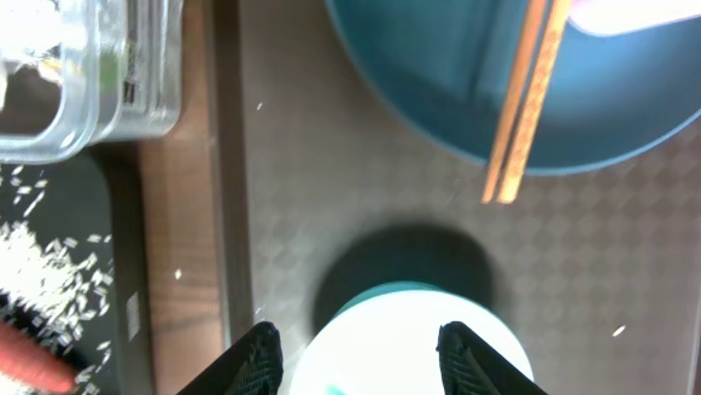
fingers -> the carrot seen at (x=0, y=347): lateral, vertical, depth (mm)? 199mm to the left; 96mm down; 89mm forward
